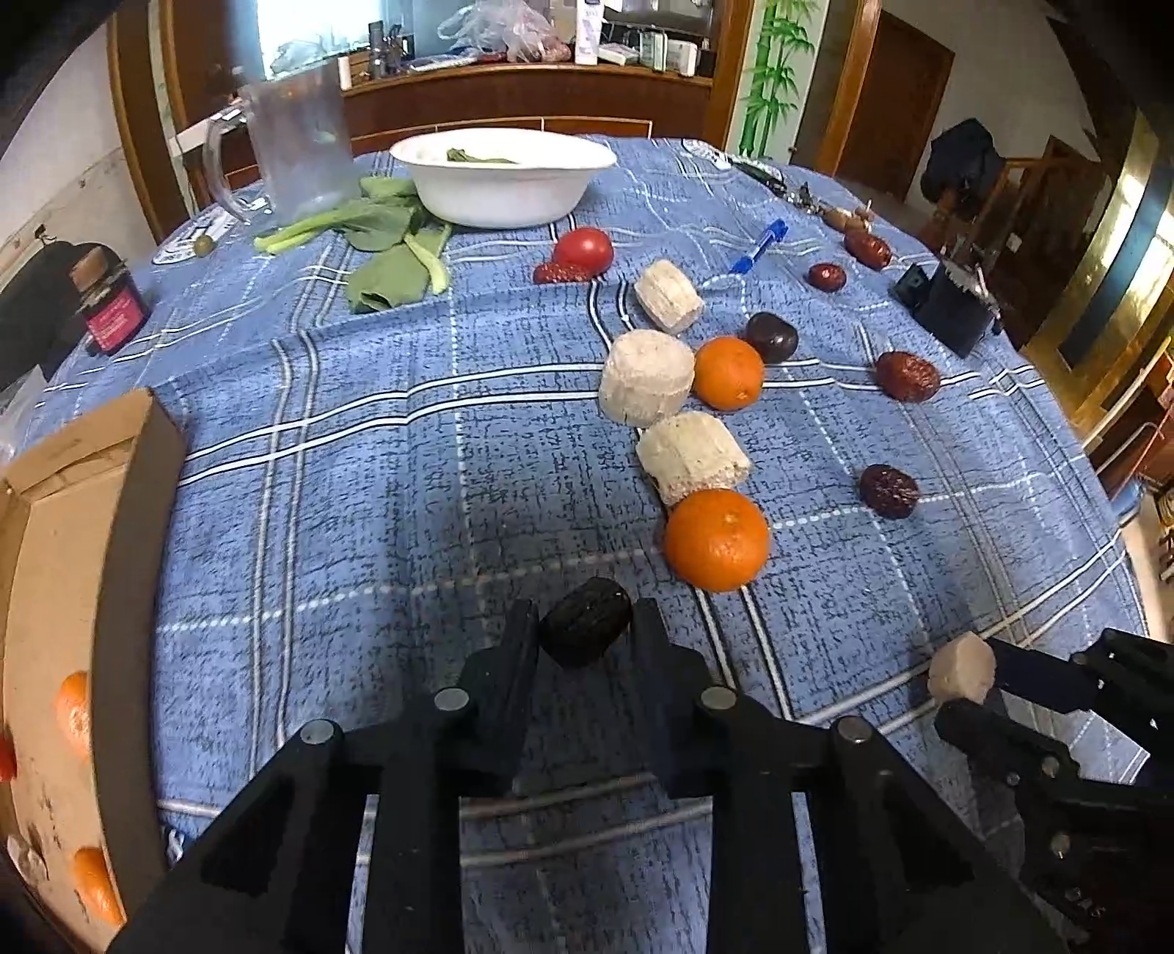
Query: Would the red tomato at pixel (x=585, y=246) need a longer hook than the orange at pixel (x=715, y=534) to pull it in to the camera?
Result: yes
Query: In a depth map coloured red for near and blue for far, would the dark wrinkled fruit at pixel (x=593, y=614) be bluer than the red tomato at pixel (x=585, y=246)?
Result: no
